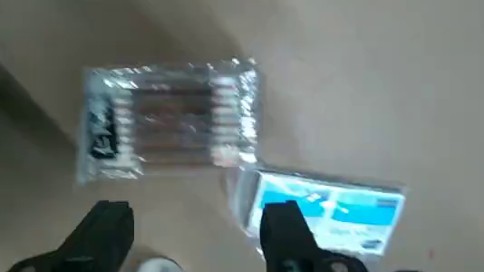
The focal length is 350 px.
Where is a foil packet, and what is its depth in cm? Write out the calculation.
Position in the image: (190, 114)
Endpoints: (81, 126), (257, 114)
Size in pixels = sqrt((257 - 81)^2 + (126 - 114)^2) = 176 px
True size ≈ 11.0 cm
Depth = focal length * true size / size in pixels = 350 * 11.0 / 176 = 21.9 cm
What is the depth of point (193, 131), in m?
0.22
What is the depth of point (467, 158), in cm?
23.2
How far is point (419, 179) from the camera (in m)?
0.24
